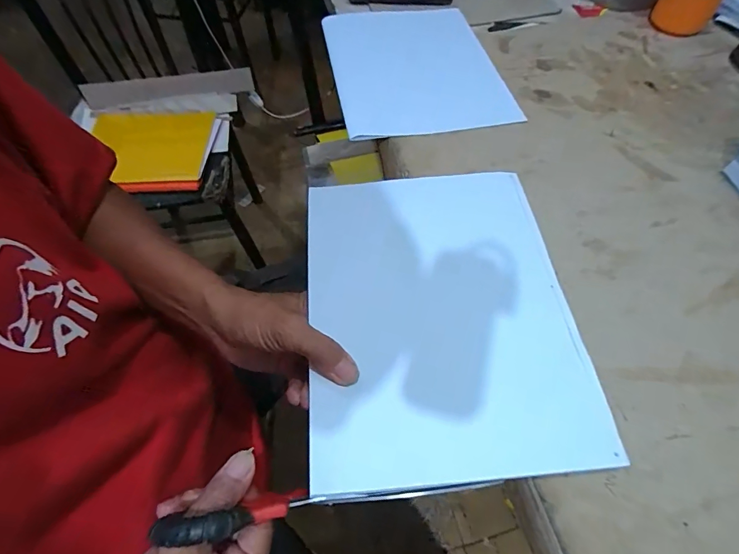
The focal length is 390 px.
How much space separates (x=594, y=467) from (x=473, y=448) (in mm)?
80

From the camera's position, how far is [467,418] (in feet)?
0.930

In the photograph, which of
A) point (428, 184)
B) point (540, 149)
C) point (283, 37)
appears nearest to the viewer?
point (428, 184)

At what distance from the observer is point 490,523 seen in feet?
2.805

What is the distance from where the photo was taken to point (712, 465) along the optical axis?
0.909 ft

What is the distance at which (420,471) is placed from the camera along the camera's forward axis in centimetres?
27.0

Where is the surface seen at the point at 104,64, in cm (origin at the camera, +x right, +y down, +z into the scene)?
(-58.9, -47.2, 87.5)

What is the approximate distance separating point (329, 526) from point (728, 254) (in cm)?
91.2

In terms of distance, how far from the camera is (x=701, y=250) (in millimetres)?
368

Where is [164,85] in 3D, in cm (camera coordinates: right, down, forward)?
(-48.4, -45.2, 93.1)

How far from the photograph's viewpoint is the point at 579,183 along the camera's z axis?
0.418 metres

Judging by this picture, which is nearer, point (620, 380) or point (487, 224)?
point (620, 380)

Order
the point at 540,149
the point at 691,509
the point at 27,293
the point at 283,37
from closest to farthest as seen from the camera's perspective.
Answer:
the point at 27,293 → the point at 691,509 → the point at 540,149 → the point at 283,37

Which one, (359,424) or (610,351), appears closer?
(359,424)

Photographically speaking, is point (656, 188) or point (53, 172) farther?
point (656, 188)

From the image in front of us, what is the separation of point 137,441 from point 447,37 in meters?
0.610

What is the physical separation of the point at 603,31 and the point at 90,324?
71.7 cm

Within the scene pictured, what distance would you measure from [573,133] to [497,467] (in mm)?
382

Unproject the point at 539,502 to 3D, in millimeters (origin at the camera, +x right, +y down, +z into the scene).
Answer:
(116, 153, 268)

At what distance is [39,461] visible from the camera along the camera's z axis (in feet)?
0.823

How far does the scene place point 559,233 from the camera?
15.18 inches

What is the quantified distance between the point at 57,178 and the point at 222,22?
1281 millimetres

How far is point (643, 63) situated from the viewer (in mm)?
519
